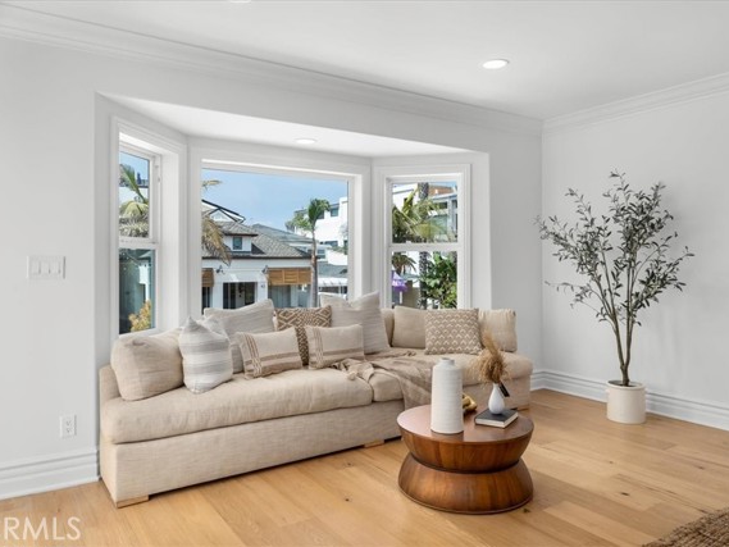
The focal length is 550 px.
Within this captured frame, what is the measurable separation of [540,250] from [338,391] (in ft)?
9.15

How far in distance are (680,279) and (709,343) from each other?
1.69 feet

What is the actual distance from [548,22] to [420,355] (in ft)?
8.28

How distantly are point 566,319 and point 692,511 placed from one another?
255cm

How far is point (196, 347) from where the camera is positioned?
3221mm

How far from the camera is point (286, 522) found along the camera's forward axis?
2.61 metres

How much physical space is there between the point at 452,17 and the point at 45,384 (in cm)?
300

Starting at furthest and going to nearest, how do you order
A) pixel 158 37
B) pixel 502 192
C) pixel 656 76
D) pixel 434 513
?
pixel 502 192 > pixel 656 76 > pixel 158 37 > pixel 434 513

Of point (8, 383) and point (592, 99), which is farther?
point (592, 99)

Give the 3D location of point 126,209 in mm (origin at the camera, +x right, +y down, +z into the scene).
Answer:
(-1641, -441, 3834)

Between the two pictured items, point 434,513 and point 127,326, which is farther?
point 127,326

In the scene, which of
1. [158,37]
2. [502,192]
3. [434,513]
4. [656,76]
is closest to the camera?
[434,513]

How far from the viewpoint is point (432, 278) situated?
537 centimetres

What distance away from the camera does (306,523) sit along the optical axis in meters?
2.59

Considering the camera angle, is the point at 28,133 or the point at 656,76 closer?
the point at 28,133

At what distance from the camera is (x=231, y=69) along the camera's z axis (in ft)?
12.0

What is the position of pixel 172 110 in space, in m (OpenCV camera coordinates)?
(-1.25, -1.06, 3.61)

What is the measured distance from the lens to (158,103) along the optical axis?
3441 millimetres

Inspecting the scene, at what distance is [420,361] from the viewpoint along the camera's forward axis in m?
4.07

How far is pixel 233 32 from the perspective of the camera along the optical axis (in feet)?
10.6

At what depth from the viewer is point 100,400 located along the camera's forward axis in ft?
10.4

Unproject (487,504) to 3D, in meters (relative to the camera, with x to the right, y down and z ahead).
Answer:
(0.59, 1.10, 2.63)

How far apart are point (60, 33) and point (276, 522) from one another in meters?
2.82
